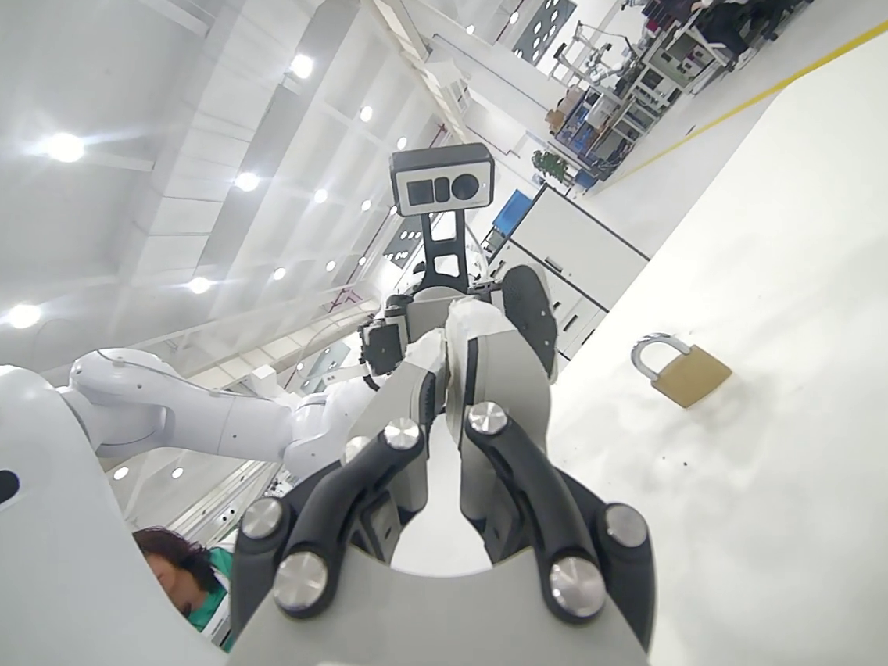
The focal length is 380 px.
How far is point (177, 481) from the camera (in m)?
5.33
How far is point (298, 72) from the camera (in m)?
3.82
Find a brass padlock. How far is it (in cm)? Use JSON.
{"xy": [682, 374], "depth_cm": 28.0}
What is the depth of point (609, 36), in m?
5.81
